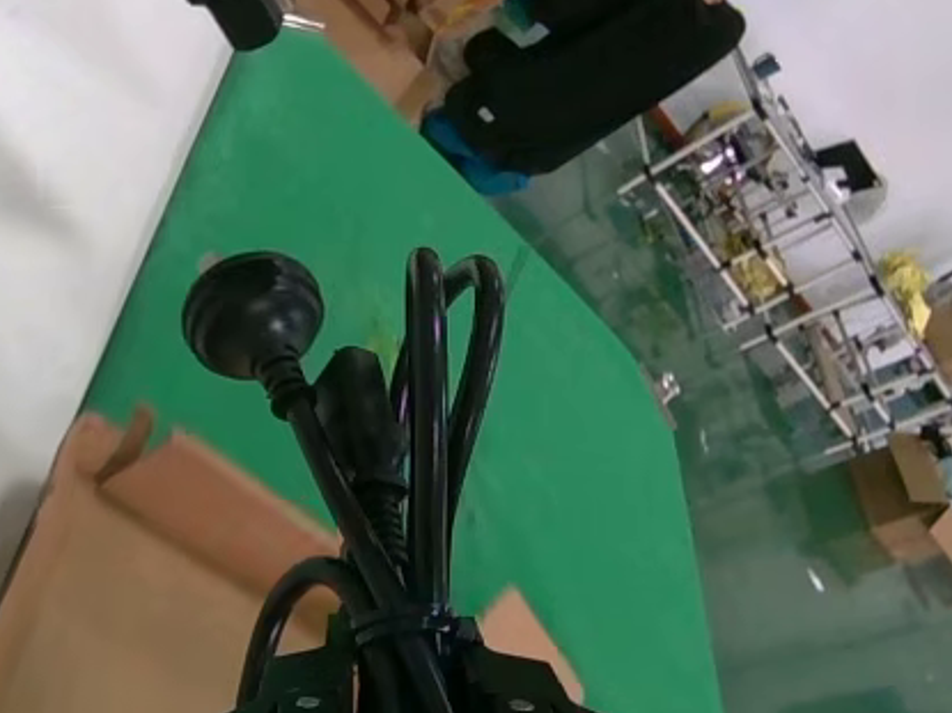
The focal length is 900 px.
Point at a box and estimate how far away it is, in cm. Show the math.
Location: (916, 523)
Endpoints: (870, 533), (943, 490)
Size in the image = √((943 - 870)² + (533 - 490)²) = 85 px
Actual size ≈ 41.0 cm
Depth = focal length · actual size / size in the image = 900 · 41.0 / 85 = 434.1 cm
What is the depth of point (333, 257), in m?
0.599
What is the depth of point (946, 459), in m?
4.662
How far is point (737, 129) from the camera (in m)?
4.334
